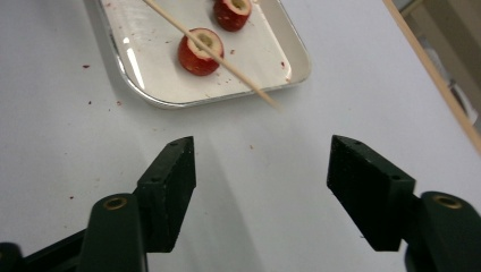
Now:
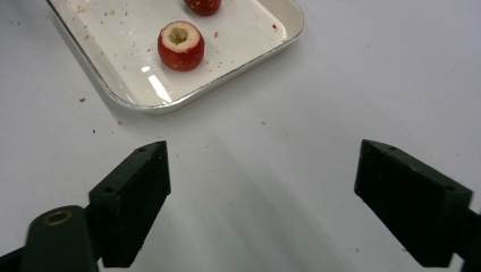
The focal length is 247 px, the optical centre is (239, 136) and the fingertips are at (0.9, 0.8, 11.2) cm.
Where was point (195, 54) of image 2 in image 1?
[212, 65]
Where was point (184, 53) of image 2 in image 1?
[204, 61]
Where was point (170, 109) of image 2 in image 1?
[174, 107]
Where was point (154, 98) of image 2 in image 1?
[161, 91]
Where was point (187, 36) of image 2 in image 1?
[211, 46]
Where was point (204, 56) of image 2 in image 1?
[218, 68]
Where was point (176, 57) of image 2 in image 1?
[195, 61]
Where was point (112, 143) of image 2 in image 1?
[106, 121]
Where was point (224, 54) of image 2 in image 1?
[234, 73]
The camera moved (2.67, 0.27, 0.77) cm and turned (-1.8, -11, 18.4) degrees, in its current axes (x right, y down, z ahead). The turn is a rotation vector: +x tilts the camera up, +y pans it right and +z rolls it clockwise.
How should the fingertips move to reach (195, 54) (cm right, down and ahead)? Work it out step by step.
In image 1: (212, 65)
Lens distortion: small
Corrected for the turn = (212, 65) rotated by (1.8, 11, -18.4) degrees = (236, 62)
Shift in x = 236 - 195 = 41 px
Pixels from centre = 236 - 239 = -3 px
Depth = (focal length * move right - pixels from centre * move ahead) / shift = (247 * 2.67 - (-3) * 0.77) / 41 = (659.49 - (-2.31)) / 41 = 661.8 / 41 = 16.1 cm
Right of the camera = (x - centre x) * depth / focal length = (195 - 239) * 16.1 / 247 = -2.9 cm
Down from the camera = (y - centre y) * depth / focal length = (54 - 136) * 16.1 / 247 = -5.3 cm
From the fingertips = (right, down, depth) - fingertips = (-2.9, -5.3, 16.1) - (0.9, 0.8, 11.2) = (-3.8, -6.1, 4.9) cm
Between the fingers? no
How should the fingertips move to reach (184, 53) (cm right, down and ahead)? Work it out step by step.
In image 1: (204, 61)
Lens distortion: small
Corrected for the turn = (204, 61) rotated by (1.8, 11, -18.4) degrees = (228, 61)
Shift in x = 228 - 184 = 44 px
Pixels from centre = 228 - 239 = -11 px
Depth = (focal length * move right - pixels from centre * move ahead) / shift = (247 * 2.67 - (-11) * 0.77) / 44 = (659.49 - (-8.47)) / 44 = 667.96 / 44 = 15.2 cm
Right of the camera = (x - centre x) * depth / focal length = (184 - 239) * 15.2 / 247 = -3.4 cm
Down from the camera = (y - centre y) * depth / focal length = (53 - 136) * 15.2 / 247 = -5.1 cm
From the fingertips = (right, down, depth) - fingertips = (-3.4, -5.1, 15.2) - (0.9, 0.8, 11.2) = (-4.3, -5.9, 4.0) cm
Between the fingers? no
